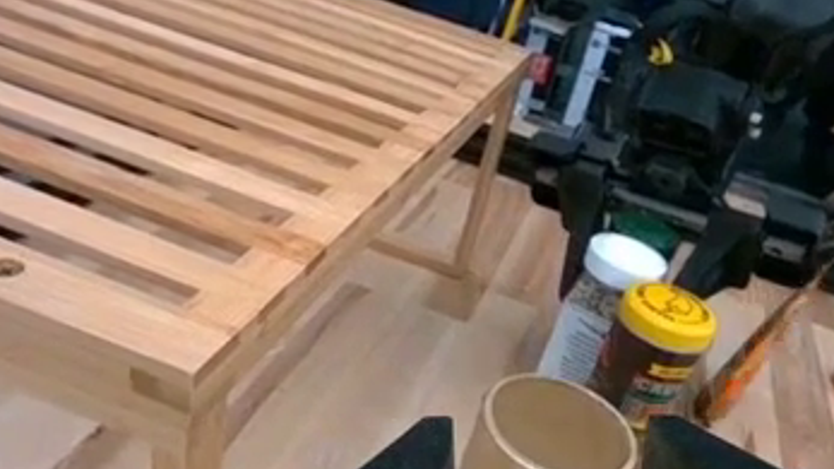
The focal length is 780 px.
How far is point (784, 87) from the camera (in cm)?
46.8
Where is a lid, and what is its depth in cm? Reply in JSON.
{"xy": [662, 313], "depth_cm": 38.7}
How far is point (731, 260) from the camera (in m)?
0.475
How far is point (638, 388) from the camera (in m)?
0.402
